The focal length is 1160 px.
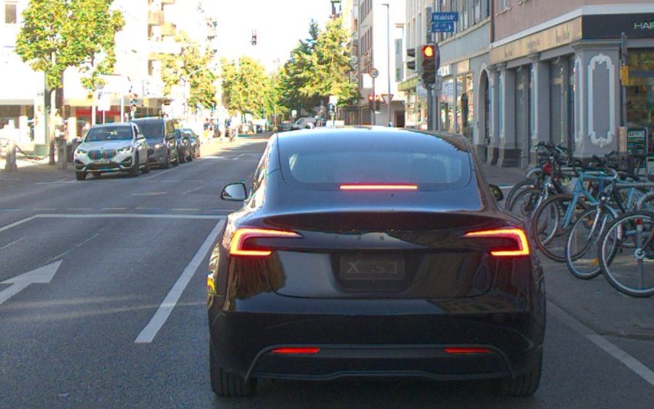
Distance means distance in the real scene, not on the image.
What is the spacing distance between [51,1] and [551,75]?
20093 millimetres

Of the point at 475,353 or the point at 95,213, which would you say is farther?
the point at 95,213

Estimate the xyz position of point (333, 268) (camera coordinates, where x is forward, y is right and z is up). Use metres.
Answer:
(5.72, 0.03, -0.30)

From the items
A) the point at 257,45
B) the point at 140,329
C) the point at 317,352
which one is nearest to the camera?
the point at 317,352

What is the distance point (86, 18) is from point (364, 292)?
1574 inches

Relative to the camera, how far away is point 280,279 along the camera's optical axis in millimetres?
5758

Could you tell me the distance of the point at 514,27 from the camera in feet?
118

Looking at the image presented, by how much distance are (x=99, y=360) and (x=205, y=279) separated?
390cm

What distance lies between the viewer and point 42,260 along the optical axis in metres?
12.9

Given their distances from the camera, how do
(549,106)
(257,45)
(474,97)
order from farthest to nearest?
1. (257,45)
2. (474,97)
3. (549,106)

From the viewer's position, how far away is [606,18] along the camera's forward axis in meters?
26.9

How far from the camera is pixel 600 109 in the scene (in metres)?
27.1

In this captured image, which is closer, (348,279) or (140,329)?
(348,279)

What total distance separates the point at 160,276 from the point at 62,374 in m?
4.40

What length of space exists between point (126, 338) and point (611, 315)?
3.74 m

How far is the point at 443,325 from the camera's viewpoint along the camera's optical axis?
5698mm

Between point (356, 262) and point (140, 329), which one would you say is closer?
point (356, 262)

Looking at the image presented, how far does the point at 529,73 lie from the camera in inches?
1378

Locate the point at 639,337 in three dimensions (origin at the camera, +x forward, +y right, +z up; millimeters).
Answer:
(8393, 2237, -903)

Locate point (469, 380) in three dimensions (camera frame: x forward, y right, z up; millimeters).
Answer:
(6849, 832, -973)

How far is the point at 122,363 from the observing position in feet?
24.3

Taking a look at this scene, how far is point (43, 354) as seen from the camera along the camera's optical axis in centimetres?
777

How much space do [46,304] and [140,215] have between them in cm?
913
